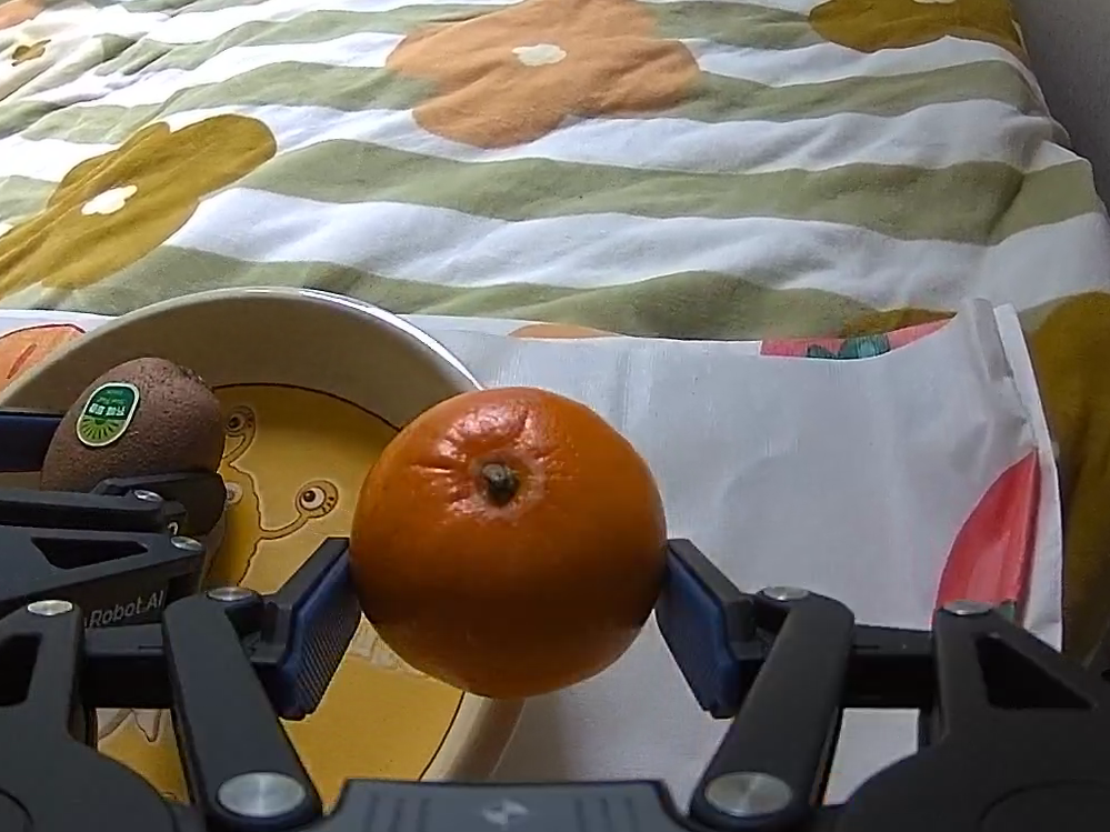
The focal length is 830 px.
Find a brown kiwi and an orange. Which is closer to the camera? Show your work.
Brown kiwi: pixel (147, 414), depth ≈ 21.2 cm
Orange: pixel (505, 545), depth ≈ 11.4 cm
Compare the depths: 11.4 < 21.2
Closer to the camera: orange
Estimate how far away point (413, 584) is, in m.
0.117
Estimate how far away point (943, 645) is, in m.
0.078
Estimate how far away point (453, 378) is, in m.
0.218
